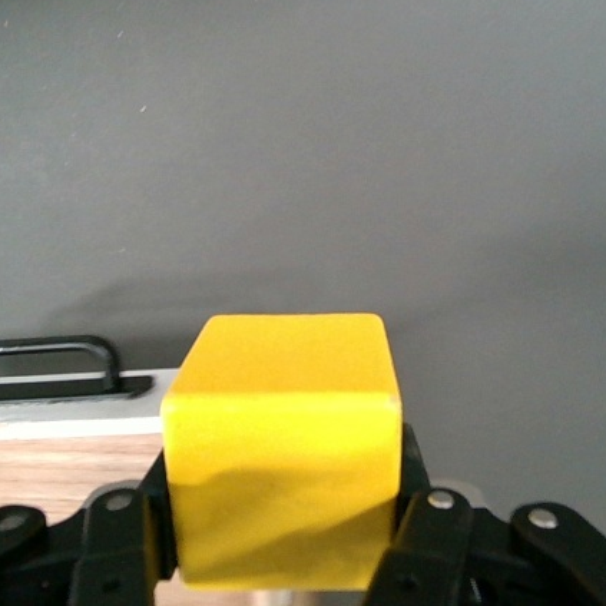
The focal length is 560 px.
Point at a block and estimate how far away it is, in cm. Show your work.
Position in the image: (281, 406)
Edges: (165, 454), (400, 450)
Size in pixels = √((400 − 165)² + (454 − 450)²) = 235 px
Physical size ≈ 5.0 cm
Distance from the camera = focal length × physical size / size in pixels = 560 × 5.0 / 235 = 11.9 cm
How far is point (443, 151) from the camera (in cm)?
42.6
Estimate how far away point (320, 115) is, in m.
0.422
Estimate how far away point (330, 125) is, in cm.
42.3
